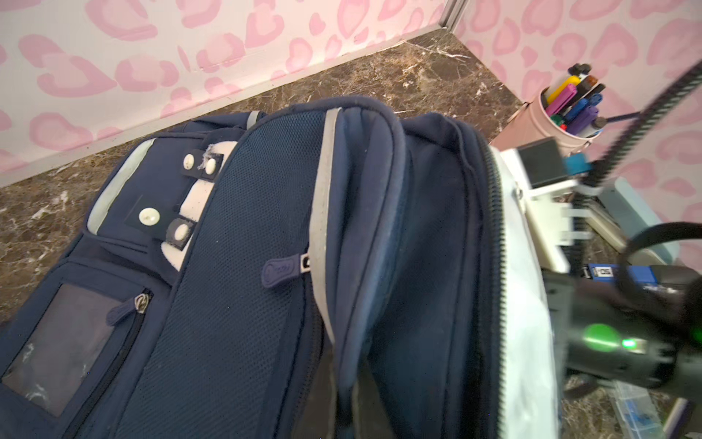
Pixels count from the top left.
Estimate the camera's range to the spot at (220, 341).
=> 0.120 m
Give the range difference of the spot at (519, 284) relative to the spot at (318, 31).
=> -0.366 m
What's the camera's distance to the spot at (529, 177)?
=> 0.141 m
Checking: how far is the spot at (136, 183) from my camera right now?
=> 0.286 m
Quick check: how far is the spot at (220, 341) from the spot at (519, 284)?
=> 0.130 m
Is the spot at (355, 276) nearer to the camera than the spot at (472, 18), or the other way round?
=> The spot at (355, 276)
